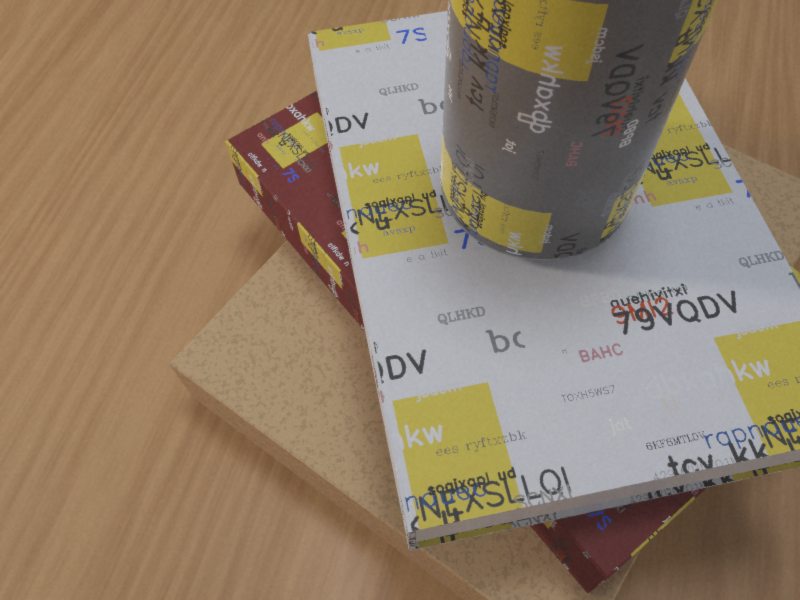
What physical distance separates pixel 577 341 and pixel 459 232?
0.054 meters

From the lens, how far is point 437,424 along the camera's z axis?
0.213 m

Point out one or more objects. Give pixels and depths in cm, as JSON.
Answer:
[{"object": "book", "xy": [558, 337], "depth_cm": 22.6}]

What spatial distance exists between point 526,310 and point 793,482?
15.3 cm

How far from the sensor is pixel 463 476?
205 mm

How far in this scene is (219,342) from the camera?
0.291m

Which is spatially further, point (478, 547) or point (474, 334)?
point (478, 547)

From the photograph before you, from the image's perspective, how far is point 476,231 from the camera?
0.775 ft

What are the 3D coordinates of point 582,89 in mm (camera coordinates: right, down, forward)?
(43, -50, 171)

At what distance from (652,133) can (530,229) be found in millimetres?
45

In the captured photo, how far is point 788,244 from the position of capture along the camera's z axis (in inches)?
12.17

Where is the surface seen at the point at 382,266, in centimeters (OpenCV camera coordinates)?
(-0.6, -1.1, 24.1)

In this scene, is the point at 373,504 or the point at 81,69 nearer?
the point at 373,504

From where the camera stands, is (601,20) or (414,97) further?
(414,97)

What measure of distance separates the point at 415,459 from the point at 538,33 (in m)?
0.118

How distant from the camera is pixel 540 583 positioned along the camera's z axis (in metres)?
0.244

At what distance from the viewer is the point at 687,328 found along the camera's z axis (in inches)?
8.94

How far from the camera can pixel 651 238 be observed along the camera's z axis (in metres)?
0.244
